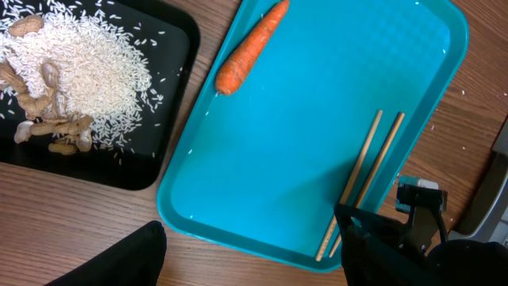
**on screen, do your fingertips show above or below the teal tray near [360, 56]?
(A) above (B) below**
B

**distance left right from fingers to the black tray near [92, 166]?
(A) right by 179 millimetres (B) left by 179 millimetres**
B

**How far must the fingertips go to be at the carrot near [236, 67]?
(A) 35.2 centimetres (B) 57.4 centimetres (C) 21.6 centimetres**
C

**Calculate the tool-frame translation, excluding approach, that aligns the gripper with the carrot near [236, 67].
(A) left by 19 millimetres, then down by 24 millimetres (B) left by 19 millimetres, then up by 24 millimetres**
B

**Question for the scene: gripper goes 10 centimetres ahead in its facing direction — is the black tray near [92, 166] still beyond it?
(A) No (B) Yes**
B

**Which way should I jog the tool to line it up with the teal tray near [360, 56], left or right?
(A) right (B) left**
A

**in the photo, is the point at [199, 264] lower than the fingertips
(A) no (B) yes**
B

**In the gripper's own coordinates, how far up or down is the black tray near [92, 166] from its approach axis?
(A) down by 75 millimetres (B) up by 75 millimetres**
A

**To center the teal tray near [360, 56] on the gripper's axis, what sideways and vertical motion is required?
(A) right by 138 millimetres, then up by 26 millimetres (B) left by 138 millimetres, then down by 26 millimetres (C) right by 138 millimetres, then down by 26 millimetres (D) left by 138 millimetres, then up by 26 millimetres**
A

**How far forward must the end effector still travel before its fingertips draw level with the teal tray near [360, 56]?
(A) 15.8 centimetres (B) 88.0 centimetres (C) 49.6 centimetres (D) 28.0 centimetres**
D

